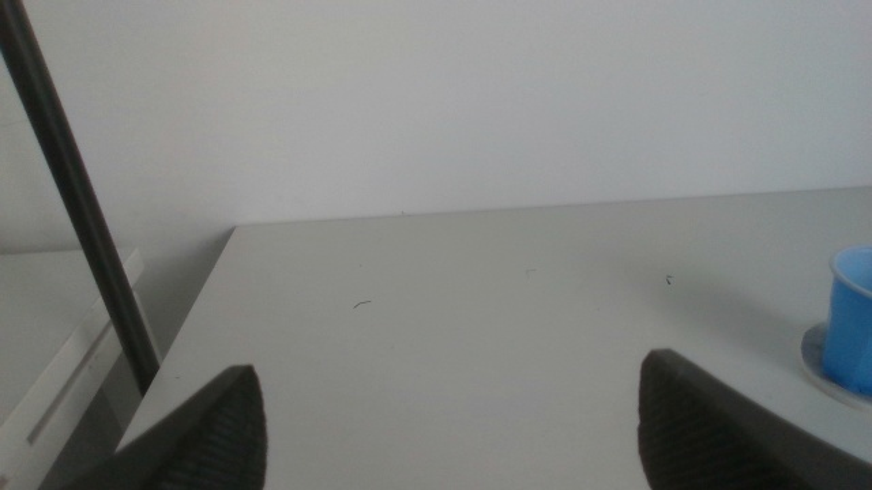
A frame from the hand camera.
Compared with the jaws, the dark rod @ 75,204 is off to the left.
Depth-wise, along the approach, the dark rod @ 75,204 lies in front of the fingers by 0.263 m.
